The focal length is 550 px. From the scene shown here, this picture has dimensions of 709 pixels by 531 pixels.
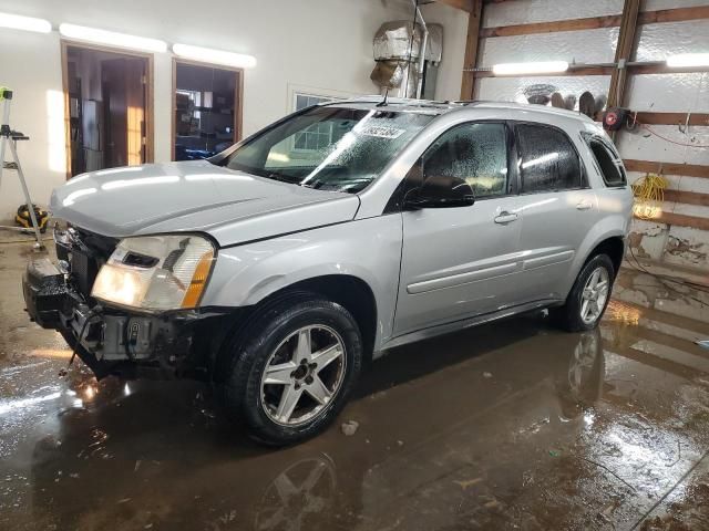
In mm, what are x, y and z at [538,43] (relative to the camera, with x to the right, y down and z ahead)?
(2976, -3584, 8820)

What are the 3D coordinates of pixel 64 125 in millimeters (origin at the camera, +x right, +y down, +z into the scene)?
(-3567, -1725, 6730)

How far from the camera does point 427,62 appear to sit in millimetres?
9664

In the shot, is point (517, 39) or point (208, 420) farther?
point (517, 39)

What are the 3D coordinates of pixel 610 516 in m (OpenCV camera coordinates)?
(1.05, 1.03, 2.24)

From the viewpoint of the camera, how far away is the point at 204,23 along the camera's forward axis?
748 centimetres

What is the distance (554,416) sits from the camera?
119 inches

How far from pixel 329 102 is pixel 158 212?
1758 mm

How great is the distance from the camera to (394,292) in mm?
2699

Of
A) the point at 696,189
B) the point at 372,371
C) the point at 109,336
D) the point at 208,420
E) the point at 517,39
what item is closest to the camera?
the point at 109,336

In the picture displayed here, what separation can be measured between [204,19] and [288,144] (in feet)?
16.5

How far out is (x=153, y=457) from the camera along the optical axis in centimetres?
237

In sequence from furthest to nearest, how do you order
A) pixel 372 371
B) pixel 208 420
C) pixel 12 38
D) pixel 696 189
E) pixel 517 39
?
pixel 517 39, pixel 696 189, pixel 12 38, pixel 372 371, pixel 208 420

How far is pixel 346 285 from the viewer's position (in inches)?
103

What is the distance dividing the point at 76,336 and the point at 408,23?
8.38 m

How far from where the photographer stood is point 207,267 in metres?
2.10

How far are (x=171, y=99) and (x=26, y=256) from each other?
3.08m

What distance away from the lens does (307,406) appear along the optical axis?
261 cm

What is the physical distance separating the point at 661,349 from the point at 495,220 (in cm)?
218

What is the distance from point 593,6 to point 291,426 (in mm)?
8252

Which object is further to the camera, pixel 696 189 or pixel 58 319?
pixel 696 189

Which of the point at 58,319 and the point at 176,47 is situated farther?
the point at 176,47

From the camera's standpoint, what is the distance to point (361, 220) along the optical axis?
98.7 inches
